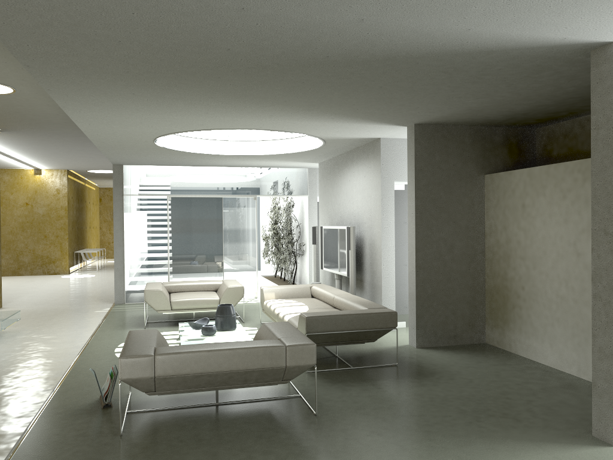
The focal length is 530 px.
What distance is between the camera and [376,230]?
759 centimetres

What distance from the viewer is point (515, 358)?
588cm

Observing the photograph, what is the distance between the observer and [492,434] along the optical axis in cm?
378

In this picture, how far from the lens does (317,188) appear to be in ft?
37.1

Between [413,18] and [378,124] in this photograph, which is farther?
[378,124]

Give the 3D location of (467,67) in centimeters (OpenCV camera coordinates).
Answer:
(123, -125, 407)

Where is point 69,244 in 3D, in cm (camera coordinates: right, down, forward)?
(-755, 45, 1693)

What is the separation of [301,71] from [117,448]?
3.04m

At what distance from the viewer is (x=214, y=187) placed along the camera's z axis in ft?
35.2

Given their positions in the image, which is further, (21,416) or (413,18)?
(21,416)

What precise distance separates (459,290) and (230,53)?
4.23m

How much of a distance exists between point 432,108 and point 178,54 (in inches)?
113

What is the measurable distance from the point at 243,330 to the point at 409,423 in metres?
3.00

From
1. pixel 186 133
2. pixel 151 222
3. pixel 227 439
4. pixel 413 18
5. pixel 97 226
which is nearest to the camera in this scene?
pixel 413 18

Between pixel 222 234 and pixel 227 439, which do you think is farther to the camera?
pixel 222 234

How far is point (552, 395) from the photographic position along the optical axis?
182 inches

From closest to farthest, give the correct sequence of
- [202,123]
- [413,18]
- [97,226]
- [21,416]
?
[413,18]
[21,416]
[202,123]
[97,226]

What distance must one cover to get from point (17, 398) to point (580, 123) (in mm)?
6445

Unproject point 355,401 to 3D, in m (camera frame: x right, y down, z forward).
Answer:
(0.42, 1.46, 4.51)

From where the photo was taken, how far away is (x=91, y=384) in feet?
16.6

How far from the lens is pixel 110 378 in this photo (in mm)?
4462

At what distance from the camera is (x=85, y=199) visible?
20.4 m

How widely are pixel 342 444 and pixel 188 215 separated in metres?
7.62
